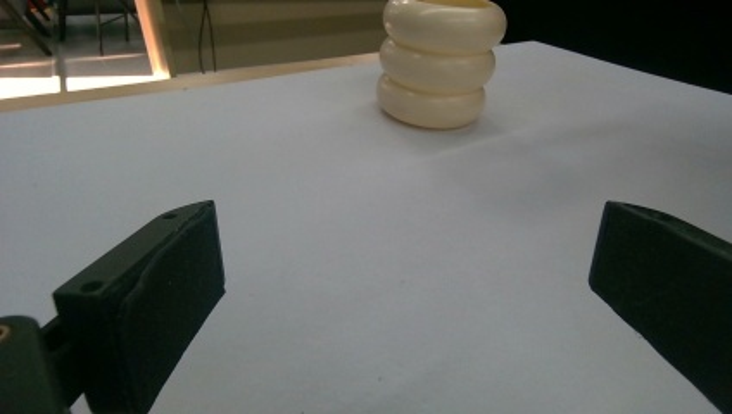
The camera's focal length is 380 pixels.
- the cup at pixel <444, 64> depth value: 30.0 centimeters
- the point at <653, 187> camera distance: 28.5 centimeters
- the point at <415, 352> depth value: 15.8 centimeters
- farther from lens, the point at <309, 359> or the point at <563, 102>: the point at <563, 102>
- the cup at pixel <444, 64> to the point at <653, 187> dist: 18.6 centimeters
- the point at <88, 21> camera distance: 313.8 centimeters
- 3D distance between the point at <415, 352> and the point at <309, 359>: 4.4 centimeters
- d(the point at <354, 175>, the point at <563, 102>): 29.5 centimeters
